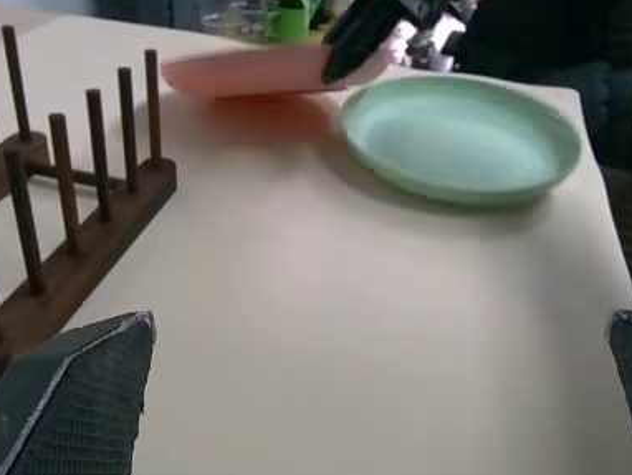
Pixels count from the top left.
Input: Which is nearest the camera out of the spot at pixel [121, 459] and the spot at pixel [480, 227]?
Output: The spot at pixel [121, 459]
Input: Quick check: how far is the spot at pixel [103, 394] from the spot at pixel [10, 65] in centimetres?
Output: Around 41.5 cm
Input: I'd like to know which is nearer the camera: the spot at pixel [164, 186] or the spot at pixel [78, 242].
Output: The spot at pixel [78, 242]
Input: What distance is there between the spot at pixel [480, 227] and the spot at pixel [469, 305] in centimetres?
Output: Around 9.0 cm
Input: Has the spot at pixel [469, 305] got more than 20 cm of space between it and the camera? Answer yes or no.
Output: Yes
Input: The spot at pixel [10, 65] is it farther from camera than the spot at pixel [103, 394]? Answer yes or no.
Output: Yes
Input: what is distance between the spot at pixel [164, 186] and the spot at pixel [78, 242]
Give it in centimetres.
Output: Around 9.7 cm
